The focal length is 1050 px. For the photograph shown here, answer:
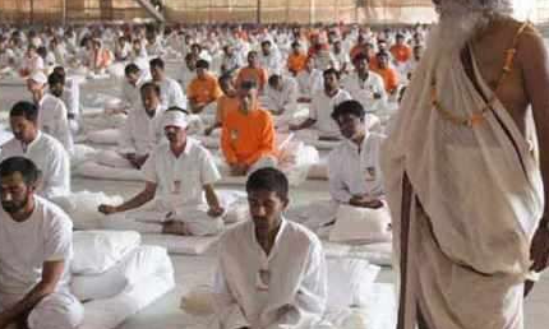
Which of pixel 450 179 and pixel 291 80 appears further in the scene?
pixel 291 80

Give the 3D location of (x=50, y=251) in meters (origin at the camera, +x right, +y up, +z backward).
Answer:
(-1.01, -0.40, -4.84)

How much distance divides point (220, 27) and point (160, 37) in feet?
17.6

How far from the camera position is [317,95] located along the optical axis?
12314 mm

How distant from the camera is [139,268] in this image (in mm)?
5525

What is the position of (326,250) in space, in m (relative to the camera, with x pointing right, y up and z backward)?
(0.32, -0.53, -6.48)

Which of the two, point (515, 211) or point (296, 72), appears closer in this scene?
point (515, 211)

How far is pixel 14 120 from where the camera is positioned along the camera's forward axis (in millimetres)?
7091

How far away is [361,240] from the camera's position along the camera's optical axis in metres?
6.76

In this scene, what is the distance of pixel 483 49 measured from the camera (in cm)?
315

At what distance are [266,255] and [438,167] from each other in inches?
53.7

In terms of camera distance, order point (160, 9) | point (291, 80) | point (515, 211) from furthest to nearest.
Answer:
point (160, 9)
point (291, 80)
point (515, 211)

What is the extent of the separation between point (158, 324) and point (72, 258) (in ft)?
2.03

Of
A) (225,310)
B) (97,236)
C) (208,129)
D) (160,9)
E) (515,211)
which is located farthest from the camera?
(160,9)

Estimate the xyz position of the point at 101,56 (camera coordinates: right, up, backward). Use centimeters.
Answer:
(-371, 233, -2281)

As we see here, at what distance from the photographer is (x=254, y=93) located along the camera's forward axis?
29.3 feet

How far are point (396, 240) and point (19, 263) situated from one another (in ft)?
7.48

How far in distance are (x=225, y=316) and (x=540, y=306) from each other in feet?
6.02

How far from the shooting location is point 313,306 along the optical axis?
4.30 metres

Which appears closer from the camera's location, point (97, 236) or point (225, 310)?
point (225, 310)

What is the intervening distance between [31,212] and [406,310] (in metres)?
2.21

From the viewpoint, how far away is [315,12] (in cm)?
3854

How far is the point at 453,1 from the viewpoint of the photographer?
10.4ft
